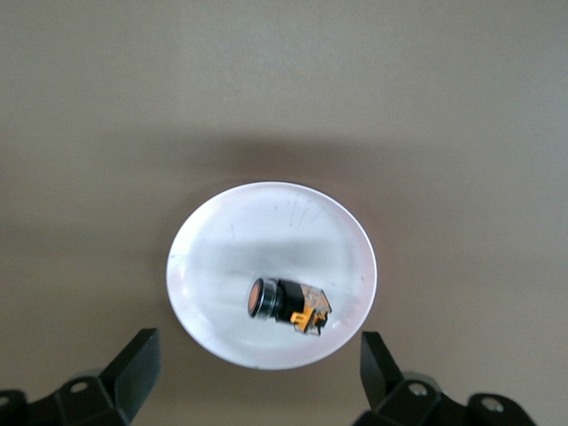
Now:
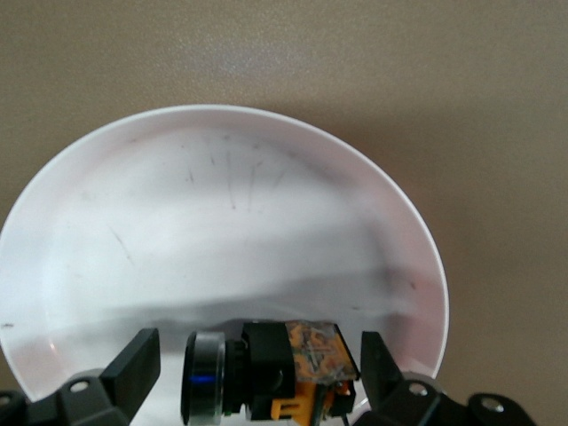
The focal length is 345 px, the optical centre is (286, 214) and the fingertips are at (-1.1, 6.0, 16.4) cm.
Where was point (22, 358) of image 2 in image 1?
[171, 273]
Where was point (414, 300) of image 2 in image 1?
[361, 286]
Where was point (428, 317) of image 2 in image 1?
[365, 295]
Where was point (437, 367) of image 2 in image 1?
[363, 320]
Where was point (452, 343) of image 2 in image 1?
[373, 311]
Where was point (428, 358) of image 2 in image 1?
[360, 314]
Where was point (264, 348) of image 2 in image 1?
[292, 291]
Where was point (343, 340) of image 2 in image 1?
[325, 296]
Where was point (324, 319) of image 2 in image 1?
[317, 286]
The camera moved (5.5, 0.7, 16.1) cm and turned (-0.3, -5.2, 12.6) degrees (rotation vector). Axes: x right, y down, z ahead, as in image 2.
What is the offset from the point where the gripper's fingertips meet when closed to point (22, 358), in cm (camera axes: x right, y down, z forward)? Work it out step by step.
Match in image 1: (171, 273)
Lens distortion: small
Without the rotation = (171, 273) rotated by (0.3, 5.2, -12.6) degrees = (220, 289)
Shift in x = 220 - 22 = 198 px
Pixels from centre = 220 - 286 = -66 px
Depth = (focal length * move right - pixels from centre * move ahead) / shift = (345 * 5.5 - (-66) * 16.1) / 198 = (1897.5 - (-1062.6)) / 198 = 2960.1 / 198 = 14.9 cm
Right of the camera = (x - centre x) * depth / focal length = (22 - 286) * 14.9 / 345 = -11.4 cm
Down from the camera = (y - centre y) * depth / focal length = (358 - 214) * 14.9 / 345 = 6.2 cm
From the fingertips = (right, down, depth) - fingertips = (-11.4, 6.2, 14.9) - (-1.1, 6.0, 16.4) = (-10.3, 0.2, -1.5) cm
Is that point where the fingertips would close? no
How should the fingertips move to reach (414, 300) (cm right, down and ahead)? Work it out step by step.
Match in image 1: (361, 286)
Lens distortion: small
Without the rotation = (361, 286) rotated by (0.3, 5.2, -12.6) degrees = (408, 264)
Shift in y = 264 - 300 = -36 px
Pixels from centre = 264 - 214 = 50 px
Depth = (focal length * move down - pixels from centre * move ahead) / shift = (345 * 0.7 - 50 * 16.1) / (-36) = (241.5 - 805) / (-36) = -563.5 / (-36) = 15.7 cm
Right of the camera = (x - centre x) * depth / focal length = (414 - 286) * 15.7 / 345 = 5.8 cm
Down from the camera = (y - centre y) * depth / focal length = (300 - 214) * 15.7 / 345 = 3.9 cm
From the fingertips = (right, down, depth) - fingertips = (5.8, 3.9, 15.7) - (-1.1, 6.0, 16.4) = (6.9, -2.1, -0.7) cm
Is that point where the fingertips would close? no
